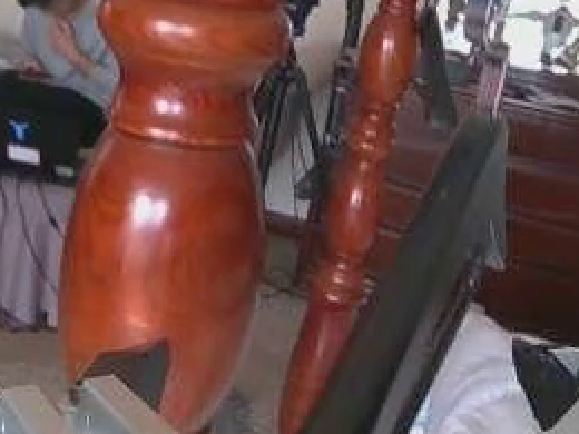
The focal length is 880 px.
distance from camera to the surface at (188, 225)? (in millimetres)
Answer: 324 millimetres
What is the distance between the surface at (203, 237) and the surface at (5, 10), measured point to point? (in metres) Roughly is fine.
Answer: 3.90 metres
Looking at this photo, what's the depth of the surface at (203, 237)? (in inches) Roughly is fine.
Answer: 13 inches
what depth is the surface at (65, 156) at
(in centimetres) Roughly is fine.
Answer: 264 centimetres
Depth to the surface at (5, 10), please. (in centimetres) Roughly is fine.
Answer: 390 centimetres
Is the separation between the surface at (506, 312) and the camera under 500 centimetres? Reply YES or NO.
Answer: YES
